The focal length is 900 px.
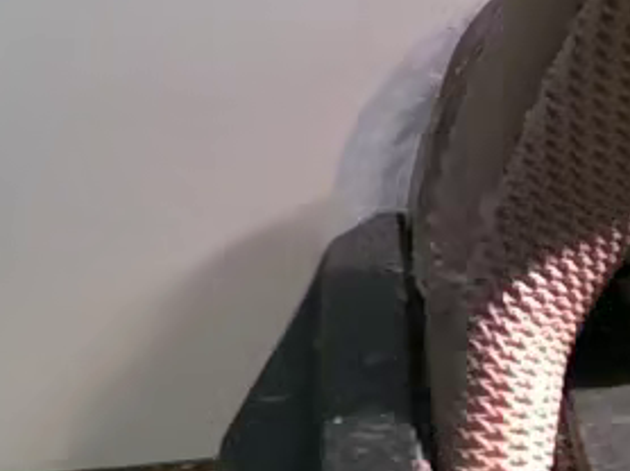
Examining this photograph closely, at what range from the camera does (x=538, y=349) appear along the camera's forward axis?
0.199 ft

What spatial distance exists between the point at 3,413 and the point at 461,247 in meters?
0.097

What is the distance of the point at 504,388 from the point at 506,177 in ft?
0.046

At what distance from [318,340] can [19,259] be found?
3.60 inches

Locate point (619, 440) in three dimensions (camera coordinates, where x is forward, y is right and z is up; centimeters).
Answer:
(6.1, 2.1, -1.4)

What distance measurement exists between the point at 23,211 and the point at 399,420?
4.18 inches

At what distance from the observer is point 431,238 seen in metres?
0.066

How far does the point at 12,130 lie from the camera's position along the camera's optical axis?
6.25 inches

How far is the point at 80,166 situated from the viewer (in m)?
0.158

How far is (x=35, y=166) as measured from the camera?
15.6cm

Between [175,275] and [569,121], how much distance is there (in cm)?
10.4

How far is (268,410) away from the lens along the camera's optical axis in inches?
2.62

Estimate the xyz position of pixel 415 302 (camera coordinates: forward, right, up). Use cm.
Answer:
(7.2, 0.8, -0.5)

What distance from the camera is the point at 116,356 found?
14.4 cm

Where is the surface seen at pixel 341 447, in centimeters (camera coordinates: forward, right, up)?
(6.1, 0.2, -1.4)

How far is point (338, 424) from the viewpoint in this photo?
0.206 feet

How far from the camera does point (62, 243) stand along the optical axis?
5.93 inches
